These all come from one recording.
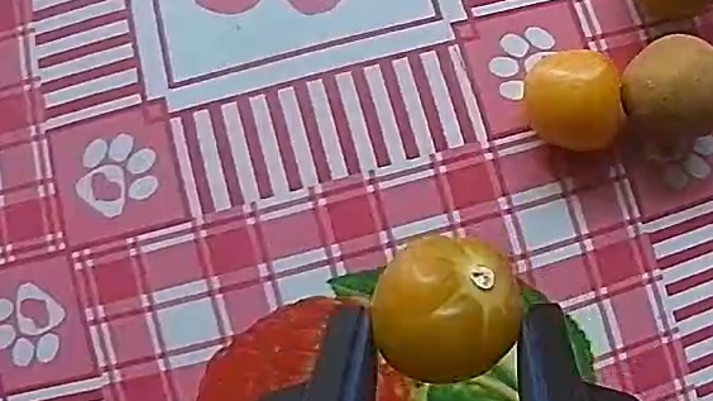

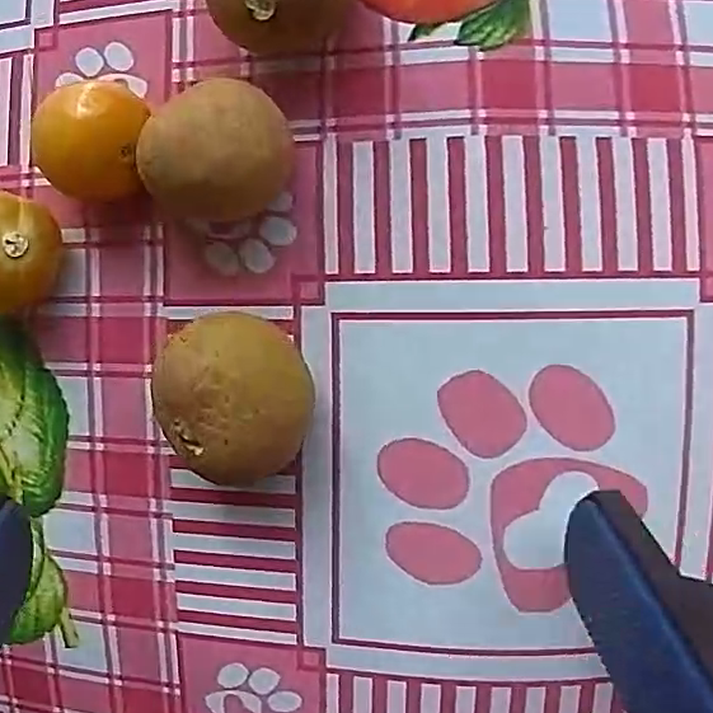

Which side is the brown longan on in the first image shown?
right
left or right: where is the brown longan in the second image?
left
